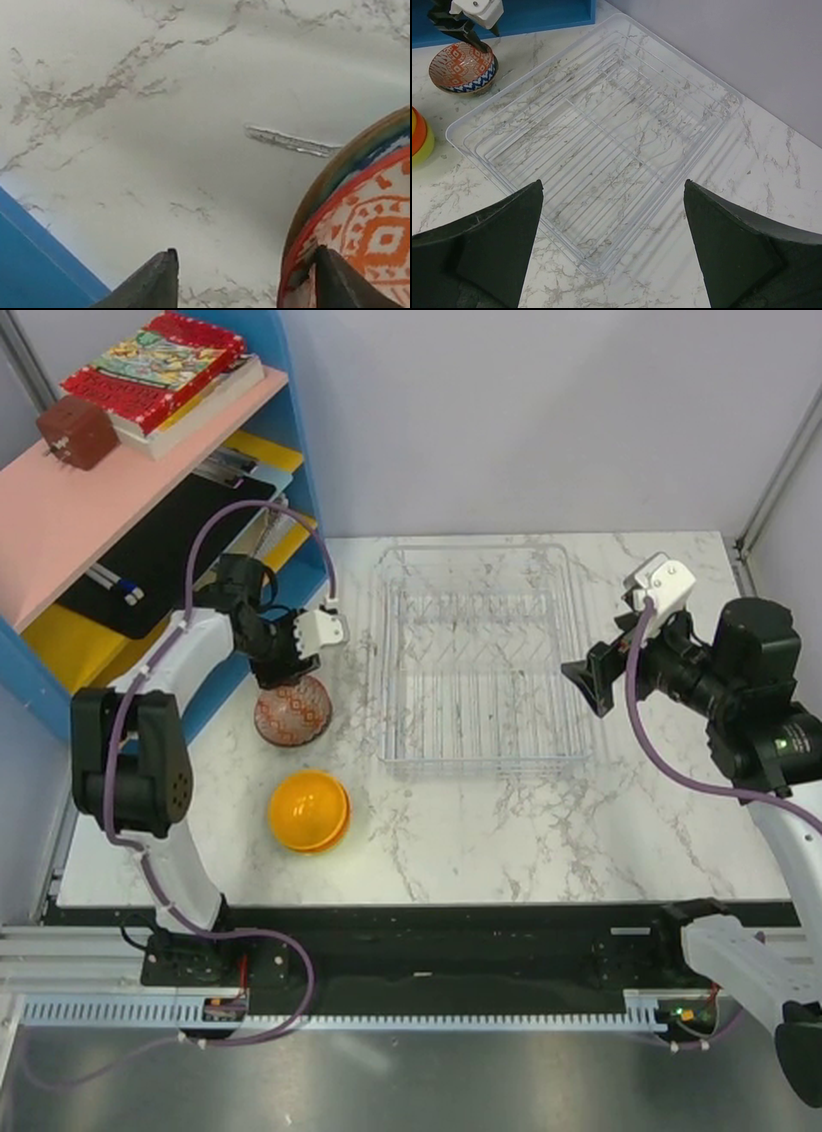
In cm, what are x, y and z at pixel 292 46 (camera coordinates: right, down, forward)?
(3.2, -3.9, 19.8)

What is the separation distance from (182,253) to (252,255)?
32 millimetres

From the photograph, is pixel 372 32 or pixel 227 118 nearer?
pixel 372 32

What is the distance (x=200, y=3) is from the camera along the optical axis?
20.5cm

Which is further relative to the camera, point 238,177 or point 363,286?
point 238,177

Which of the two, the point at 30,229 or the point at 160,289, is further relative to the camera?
the point at 30,229

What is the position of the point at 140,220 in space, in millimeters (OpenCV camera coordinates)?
(-28, 30, 241)

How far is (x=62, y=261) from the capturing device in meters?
0.253

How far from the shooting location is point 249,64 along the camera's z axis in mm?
206

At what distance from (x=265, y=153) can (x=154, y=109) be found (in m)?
0.049

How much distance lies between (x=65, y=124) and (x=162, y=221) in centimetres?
5.9

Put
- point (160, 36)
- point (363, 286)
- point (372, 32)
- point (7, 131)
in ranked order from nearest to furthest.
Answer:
point (363, 286) → point (372, 32) → point (160, 36) → point (7, 131)

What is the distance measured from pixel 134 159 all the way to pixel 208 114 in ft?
0.130

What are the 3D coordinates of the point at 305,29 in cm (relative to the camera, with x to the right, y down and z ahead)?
(3.7, -4.5, 19.5)

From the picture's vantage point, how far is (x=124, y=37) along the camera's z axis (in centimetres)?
21.8

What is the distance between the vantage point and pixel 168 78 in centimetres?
21.8

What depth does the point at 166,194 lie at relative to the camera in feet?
0.764

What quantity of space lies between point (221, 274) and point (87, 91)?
9.7 cm

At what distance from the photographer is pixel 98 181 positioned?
0.242 m

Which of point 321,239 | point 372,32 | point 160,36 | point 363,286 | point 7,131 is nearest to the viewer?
point 363,286

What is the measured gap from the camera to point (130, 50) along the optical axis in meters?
0.219

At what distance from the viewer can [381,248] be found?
0.543ft

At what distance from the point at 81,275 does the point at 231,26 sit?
13.3 cm
